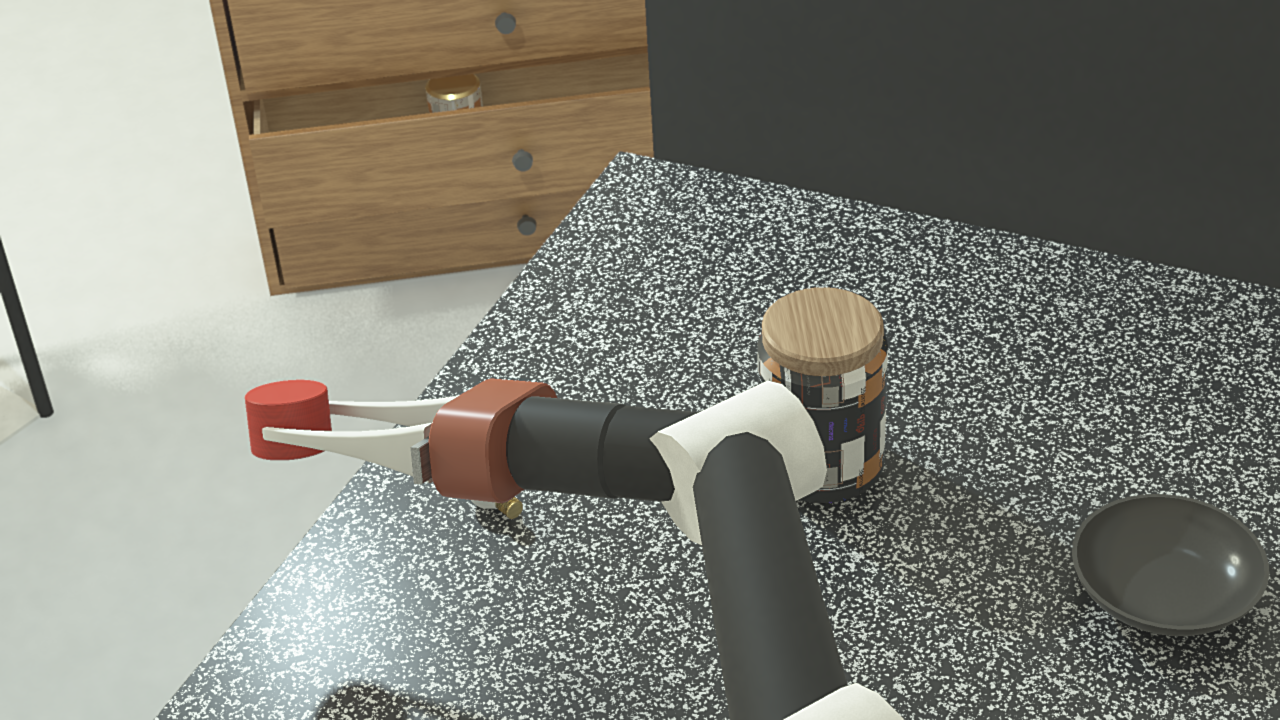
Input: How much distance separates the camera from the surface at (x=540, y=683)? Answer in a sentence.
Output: The camera is 1.25 m from the surface at (x=540, y=683).
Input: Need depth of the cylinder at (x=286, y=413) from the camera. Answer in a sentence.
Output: The depth is 1.23 m.
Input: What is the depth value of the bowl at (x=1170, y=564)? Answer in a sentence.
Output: That's 1.30 m.
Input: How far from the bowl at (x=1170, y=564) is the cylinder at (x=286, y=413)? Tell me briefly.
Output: approx 0.57 m
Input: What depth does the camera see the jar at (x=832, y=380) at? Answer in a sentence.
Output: The jar at (x=832, y=380) sits about 1.30 m away.
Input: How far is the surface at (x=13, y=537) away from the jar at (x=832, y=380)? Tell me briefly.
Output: About 1.53 m apart.
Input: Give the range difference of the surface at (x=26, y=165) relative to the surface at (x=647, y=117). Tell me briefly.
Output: By about 0.50 m.
